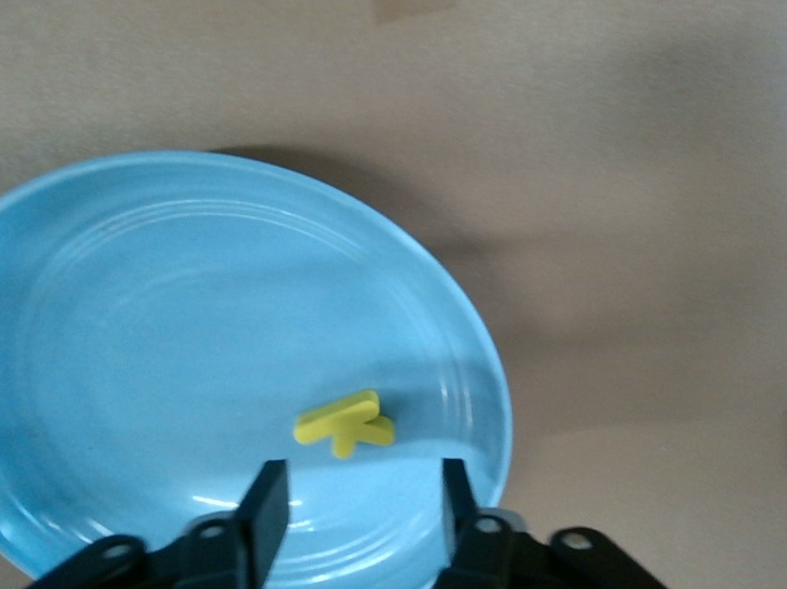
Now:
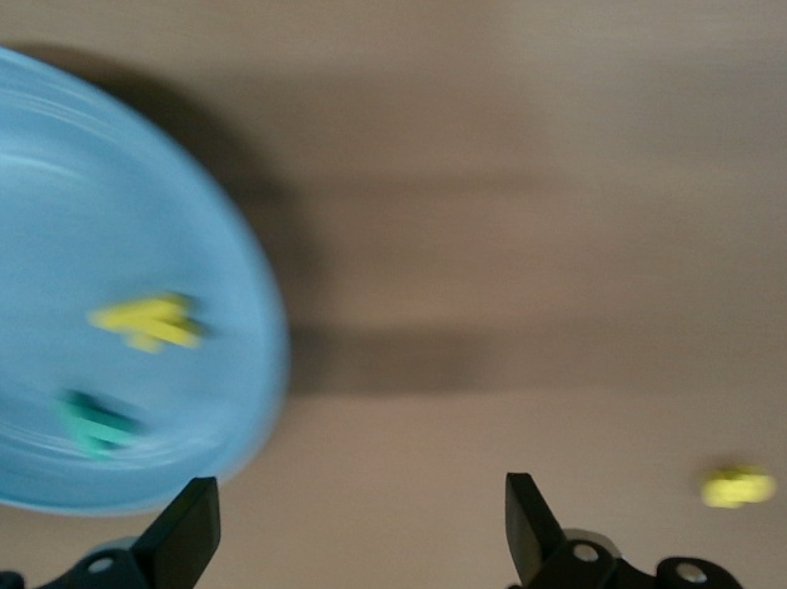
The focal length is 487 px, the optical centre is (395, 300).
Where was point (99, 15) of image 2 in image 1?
[310, 110]
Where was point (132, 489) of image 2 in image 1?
out of view
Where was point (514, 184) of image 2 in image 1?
[748, 240]
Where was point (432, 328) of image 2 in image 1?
[645, 401]
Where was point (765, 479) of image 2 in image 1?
out of view
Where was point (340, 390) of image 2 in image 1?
[539, 478]
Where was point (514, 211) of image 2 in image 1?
[746, 269]
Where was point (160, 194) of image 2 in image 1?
[367, 289]
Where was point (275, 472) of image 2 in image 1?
hidden
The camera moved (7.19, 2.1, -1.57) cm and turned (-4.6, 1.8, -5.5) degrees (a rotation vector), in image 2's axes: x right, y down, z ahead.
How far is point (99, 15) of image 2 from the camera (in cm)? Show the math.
Same point in image 1: (310, 110)
Lens distortion: small
Without the rotation = (310, 110) rotated by (4.6, -1.8, 5.5) degrees = (312, 54)
Disparity in x = 312 - 99 = 213 px
Pixels from centre = 312 - 395 = -83 px
Depth = (focal length * move right - pixels from centre * move ahead) / disparity = (487 * 7.19 - (-83) * (-1.57)) / 213 = (3501.53 - 130.31) / 213 = 3371.22 / 213 = 15.8 cm
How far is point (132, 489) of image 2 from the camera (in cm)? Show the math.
Same point in image 1: out of view, so can't triangulate
Depth ~ 22.7 cm
